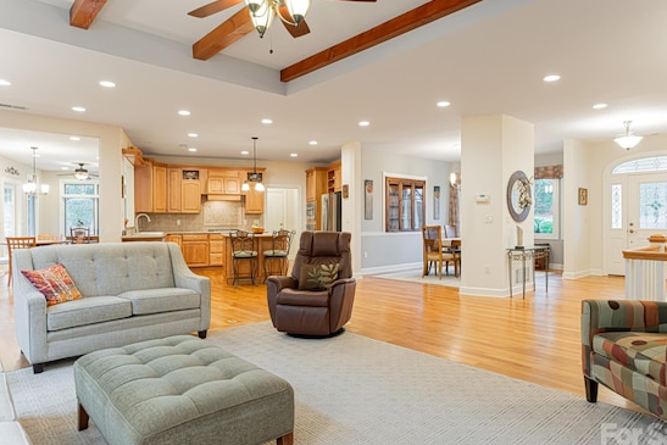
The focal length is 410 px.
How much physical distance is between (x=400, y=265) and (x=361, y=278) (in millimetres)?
1786

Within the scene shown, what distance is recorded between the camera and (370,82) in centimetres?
470

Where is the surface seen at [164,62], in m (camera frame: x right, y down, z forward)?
(-1.69, -1.59, 4.20)

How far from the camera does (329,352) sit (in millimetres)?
3441

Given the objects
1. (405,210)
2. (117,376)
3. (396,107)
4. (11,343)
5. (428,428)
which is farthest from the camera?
(405,210)

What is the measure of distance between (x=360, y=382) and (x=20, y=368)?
2546mm

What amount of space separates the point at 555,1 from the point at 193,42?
332cm

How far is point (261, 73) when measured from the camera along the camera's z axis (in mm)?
4949

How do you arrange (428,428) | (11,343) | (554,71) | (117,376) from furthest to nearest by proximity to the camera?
1. (554,71)
2. (11,343)
3. (428,428)
4. (117,376)

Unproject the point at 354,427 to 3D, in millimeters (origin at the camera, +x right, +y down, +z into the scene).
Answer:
(112, 1096, 2178)

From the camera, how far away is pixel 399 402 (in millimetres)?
2471

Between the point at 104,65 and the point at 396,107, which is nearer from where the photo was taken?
the point at 104,65

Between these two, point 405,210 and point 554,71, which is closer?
point 554,71

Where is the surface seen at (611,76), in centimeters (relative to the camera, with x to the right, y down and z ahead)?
(302, -158, 451)

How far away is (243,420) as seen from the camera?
1.66 meters

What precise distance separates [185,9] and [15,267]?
8.47 feet

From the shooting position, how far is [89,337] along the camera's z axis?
320cm

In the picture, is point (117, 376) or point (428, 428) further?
point (428, 428)

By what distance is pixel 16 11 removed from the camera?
3.45 meters

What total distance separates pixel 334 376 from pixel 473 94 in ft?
12.8

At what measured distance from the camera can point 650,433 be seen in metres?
2.09

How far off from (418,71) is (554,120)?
11.1 ft

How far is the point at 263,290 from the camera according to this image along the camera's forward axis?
6.55 m
